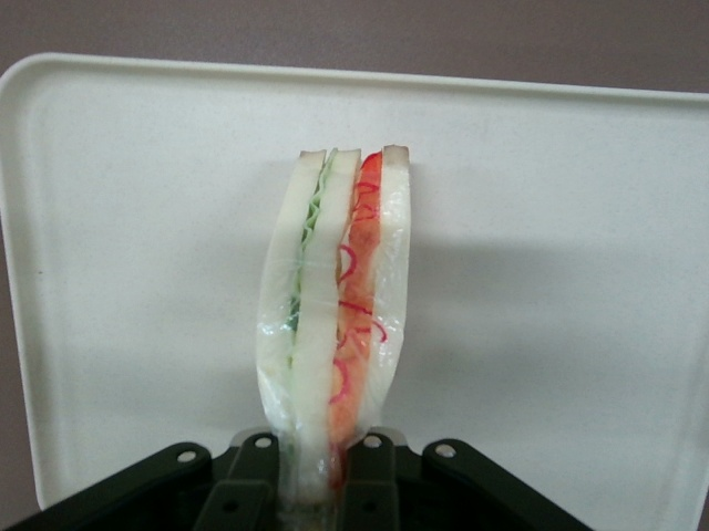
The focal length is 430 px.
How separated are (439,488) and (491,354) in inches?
5.56

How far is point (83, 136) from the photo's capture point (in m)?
0.209

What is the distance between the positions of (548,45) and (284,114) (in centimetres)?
12.9

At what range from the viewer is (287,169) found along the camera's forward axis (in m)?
0.213

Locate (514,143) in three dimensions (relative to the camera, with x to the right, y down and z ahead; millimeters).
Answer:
(77, -63, 210)

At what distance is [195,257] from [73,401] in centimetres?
11.2

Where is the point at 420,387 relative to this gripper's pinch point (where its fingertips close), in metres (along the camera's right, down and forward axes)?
(0.047, 0.012, 0.075)

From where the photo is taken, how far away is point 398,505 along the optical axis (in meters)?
0.087

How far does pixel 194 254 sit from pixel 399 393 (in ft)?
0.437

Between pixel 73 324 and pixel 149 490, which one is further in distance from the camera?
pixel 73 324

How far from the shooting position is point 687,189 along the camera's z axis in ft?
0.703

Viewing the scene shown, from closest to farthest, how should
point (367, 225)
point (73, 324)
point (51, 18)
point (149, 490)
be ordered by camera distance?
point (149, 490), point (367, 225), point (51, 18), point (73, 324)

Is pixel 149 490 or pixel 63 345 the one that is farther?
pixel 63 345

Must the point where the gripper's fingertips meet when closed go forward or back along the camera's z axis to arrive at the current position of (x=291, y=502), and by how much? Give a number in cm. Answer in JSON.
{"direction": "back", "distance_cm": 4.9}

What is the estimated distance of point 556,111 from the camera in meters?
0.206

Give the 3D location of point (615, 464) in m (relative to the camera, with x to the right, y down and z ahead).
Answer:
(0.151, 0.113, 0.249)

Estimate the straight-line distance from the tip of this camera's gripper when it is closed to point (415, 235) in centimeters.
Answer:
10.0

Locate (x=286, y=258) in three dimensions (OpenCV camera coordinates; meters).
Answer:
(-0.022, -0.004, 0.135)

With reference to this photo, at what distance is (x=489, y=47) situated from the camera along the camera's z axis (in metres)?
0.201

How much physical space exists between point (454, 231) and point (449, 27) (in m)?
0.096

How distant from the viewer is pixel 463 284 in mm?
226

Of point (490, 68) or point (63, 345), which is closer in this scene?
point (490, 68)

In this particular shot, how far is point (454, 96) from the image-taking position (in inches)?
8.08

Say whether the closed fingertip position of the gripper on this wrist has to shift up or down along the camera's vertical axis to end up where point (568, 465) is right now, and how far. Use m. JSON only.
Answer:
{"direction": "down", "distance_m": 0.061}

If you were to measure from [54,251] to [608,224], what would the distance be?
0.286m

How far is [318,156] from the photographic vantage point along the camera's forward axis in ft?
0.534

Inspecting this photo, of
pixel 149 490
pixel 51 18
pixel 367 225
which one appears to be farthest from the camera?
pixel 51 18
